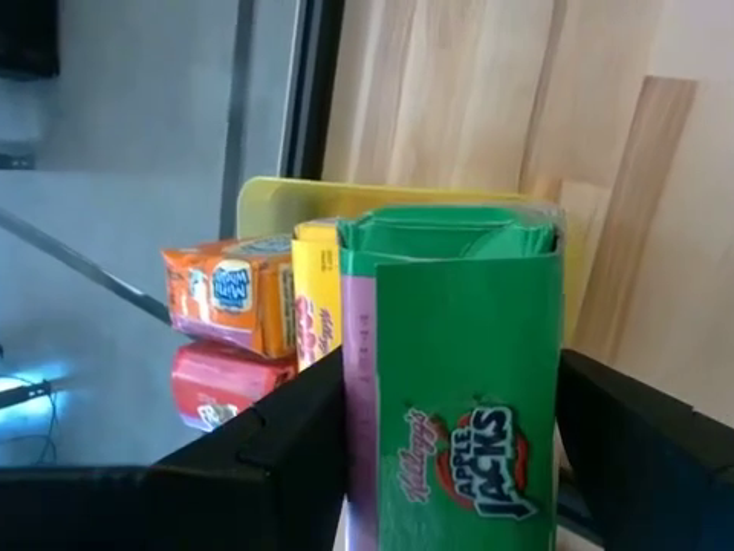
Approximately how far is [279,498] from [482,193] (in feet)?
0.752

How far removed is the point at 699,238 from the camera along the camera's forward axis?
8.34 inches

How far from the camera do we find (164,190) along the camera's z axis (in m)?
1.937

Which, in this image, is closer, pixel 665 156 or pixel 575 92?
pixel 665 156

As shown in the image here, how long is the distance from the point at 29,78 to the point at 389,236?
9.175 feet

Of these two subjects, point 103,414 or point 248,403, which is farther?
point 103,414

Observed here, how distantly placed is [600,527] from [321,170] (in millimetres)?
291

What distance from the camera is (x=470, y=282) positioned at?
72 millimetres

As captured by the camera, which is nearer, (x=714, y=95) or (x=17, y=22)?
(x=714, y=95)

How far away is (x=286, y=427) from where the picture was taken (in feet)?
0.230

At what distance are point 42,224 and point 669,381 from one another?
9.521 ft

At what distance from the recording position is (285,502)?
0.208 ft

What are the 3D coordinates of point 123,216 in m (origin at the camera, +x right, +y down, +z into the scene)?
(-0.994, -0.241, 2.125)

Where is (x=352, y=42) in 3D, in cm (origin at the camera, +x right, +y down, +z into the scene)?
(-0.9, -14.6, 31.3)

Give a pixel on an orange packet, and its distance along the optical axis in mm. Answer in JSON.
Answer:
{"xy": [233, 291], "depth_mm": 205}

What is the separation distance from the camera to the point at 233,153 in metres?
1.683

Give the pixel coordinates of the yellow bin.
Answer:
[378,199]

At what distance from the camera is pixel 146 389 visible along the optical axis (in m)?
2.215

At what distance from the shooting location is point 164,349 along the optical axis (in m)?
2.092
